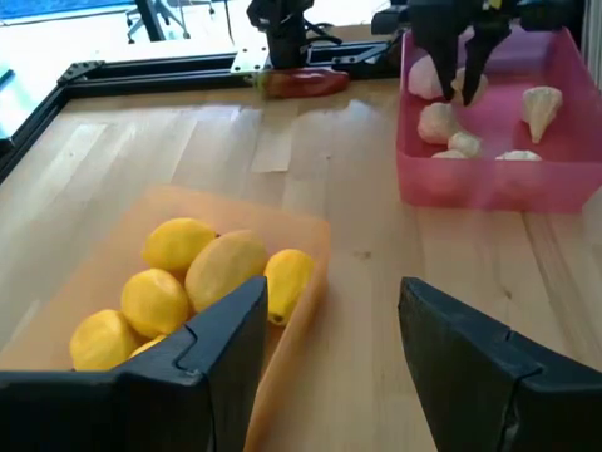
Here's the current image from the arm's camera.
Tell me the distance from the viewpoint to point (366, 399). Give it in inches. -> 11.5
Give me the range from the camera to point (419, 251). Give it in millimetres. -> 371
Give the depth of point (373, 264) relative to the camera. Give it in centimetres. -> 36.7
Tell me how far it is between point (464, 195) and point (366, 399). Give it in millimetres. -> 207
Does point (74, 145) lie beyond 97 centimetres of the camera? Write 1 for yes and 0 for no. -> 0
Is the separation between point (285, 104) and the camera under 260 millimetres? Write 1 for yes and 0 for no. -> 0
